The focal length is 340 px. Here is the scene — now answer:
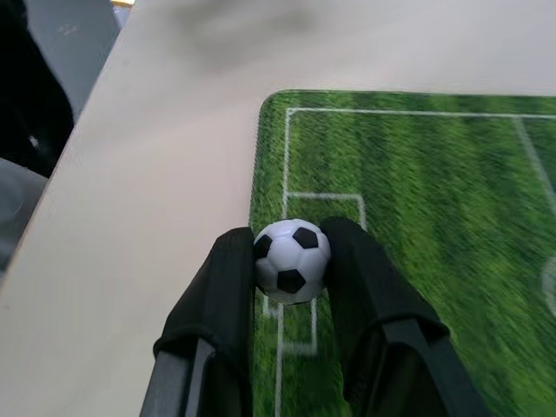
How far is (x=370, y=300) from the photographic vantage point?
6.3cm

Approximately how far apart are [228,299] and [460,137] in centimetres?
13.4

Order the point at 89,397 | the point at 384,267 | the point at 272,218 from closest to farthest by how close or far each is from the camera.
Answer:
1. the point at 384,267
2. the point at 89,397
3. the point at 272,218

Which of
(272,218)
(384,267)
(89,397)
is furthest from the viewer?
(272,218)

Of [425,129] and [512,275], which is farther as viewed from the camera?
[425,129]

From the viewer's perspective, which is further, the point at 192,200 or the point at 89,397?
the point at 192,200

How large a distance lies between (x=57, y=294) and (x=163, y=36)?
6.03 inches

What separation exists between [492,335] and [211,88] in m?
0.157

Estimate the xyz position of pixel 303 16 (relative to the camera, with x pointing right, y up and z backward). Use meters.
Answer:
(0.018, 0.115, -0.205)

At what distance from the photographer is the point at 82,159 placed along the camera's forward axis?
15.2cm

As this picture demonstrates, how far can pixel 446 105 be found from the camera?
0.528 feet

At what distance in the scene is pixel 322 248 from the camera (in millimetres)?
85

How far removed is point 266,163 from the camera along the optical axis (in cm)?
14.5

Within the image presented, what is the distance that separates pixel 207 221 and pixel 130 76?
0.102 meters

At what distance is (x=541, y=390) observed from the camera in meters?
0.100

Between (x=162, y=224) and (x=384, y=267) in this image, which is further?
(x=162, y=224)

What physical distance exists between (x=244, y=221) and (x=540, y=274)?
0.348 feet

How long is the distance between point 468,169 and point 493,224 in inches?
1.02

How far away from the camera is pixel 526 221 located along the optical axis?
12.8cm

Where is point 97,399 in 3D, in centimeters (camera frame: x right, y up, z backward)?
(-5.3, -5.8, -10.2)

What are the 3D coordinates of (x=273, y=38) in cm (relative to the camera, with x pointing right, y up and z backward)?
(0.0, 9.7, -19.4)

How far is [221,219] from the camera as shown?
13.3cm

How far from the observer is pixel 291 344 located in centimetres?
10.8
